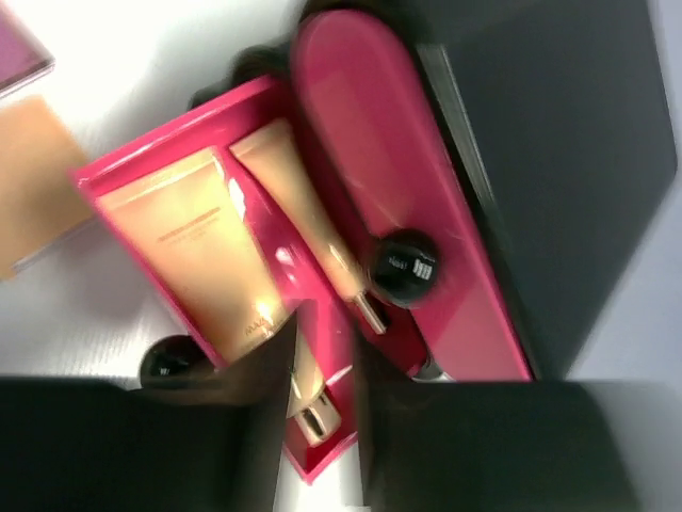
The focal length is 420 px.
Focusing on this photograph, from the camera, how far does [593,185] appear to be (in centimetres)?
18.7

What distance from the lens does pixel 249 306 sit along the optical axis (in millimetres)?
178

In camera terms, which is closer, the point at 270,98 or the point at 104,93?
the point at 270,98

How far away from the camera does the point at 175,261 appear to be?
6.87 inches

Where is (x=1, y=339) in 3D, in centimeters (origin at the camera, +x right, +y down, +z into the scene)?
(-16.9, 3.8, 20.5)

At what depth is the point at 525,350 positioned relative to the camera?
164mm

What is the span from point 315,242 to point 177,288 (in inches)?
2.71

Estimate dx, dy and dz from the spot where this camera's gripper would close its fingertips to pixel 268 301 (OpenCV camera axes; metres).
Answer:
(-0.026, 0.001, 0.036)

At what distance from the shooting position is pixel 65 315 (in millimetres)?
221

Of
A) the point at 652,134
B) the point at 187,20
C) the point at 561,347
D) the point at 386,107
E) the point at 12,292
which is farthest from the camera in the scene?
the point at 187,20

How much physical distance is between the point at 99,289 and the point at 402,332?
0.559 ft

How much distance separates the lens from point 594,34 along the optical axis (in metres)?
0.187

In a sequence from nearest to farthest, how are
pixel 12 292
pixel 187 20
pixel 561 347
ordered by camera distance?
pixel 561 347 → pixel 12 292 → pixel 187 20

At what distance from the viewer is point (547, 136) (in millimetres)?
163

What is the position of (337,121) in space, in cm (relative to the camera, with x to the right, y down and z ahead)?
(-0.2, -5.3, 15.8)

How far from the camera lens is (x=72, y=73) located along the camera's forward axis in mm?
221

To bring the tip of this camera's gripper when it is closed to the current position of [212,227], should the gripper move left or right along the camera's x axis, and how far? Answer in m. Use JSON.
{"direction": "left", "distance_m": 0.049}

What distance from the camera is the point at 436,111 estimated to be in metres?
0.127

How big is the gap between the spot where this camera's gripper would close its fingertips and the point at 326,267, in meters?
0.066

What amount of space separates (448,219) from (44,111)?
207 mm

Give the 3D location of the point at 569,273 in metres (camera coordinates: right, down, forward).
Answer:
(0.096, 0.005, 0.174)

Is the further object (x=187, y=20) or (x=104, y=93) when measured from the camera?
(x=187, y=20)

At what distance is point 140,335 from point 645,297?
17.27 inches

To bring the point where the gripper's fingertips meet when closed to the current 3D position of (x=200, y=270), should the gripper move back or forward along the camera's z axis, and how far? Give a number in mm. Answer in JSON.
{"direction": "forward", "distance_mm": 28}

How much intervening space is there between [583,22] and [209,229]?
187 mm

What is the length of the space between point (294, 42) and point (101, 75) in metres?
0.141
